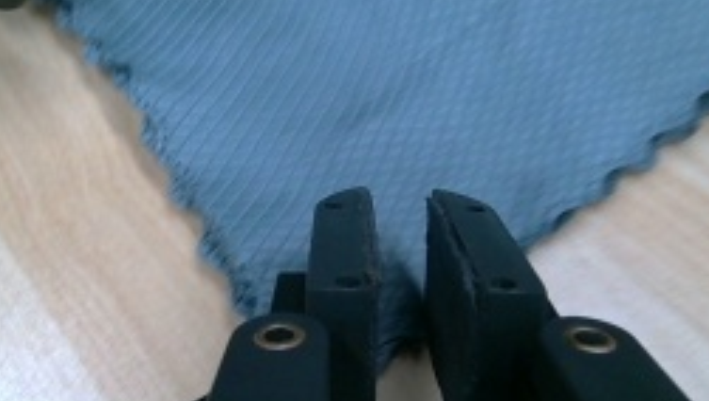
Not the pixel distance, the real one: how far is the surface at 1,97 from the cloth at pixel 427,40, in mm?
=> about 95 millimetres
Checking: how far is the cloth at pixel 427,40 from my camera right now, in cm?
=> about 13.6 centimetres
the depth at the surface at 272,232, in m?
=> about 0.106 metres
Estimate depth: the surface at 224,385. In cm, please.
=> about 5.9 centimetres
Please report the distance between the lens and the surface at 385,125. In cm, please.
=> about 12.2 centimetres
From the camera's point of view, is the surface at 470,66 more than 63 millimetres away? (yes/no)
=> yes
